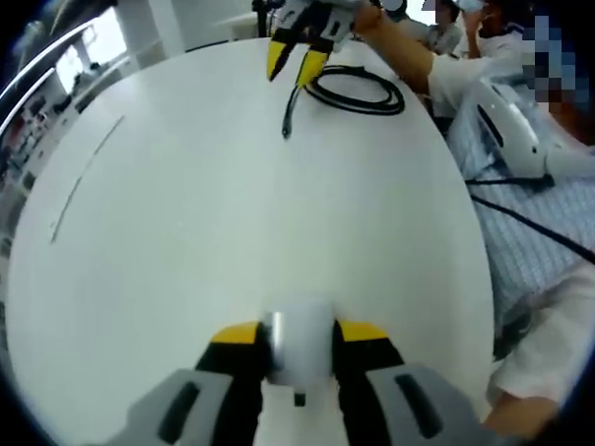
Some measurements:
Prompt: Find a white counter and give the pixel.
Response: (222,217)

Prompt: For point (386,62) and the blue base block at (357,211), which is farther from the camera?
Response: Not in view.

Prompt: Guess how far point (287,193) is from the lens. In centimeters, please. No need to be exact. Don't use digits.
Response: Seventeen centimetres.

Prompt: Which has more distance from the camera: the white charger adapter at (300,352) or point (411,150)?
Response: Point (411,150).

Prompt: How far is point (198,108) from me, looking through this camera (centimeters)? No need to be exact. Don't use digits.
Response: Twenty-five centimetres.

